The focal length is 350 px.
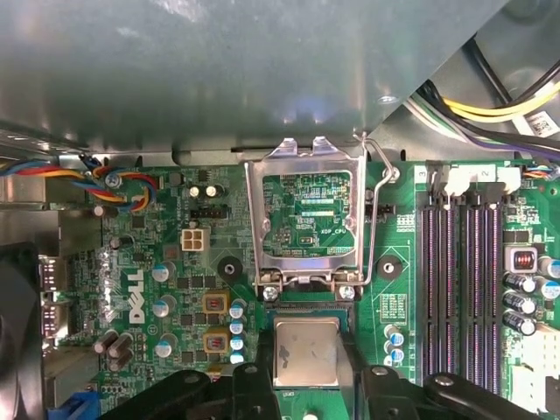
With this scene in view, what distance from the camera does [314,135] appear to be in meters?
0.14

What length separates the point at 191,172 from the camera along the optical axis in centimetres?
16.4

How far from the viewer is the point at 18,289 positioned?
0.361ft

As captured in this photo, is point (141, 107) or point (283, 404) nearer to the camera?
point (141, 107)

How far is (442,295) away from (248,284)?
0.293 ft

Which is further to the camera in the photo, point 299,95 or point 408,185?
point 408,185

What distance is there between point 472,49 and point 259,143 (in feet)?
0.37

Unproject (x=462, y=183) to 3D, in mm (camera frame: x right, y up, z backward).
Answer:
(75, 13, -142)

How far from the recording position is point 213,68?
0.07 meters

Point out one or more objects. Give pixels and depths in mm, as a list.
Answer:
- cpu (306, 347): 158 mm

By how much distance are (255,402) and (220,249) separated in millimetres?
85

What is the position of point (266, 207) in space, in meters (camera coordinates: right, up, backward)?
(-0.006, 0.003, -0.164)

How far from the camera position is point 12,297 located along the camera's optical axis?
109mm

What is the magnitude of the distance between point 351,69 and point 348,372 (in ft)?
0.34

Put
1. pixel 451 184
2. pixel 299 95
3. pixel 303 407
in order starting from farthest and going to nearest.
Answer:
1. pixel 303 407
2. pixel 451 184
3. pixel 299 95

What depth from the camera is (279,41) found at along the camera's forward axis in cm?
6.0

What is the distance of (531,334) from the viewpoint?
0.15 meters

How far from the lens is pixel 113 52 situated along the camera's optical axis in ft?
0.20
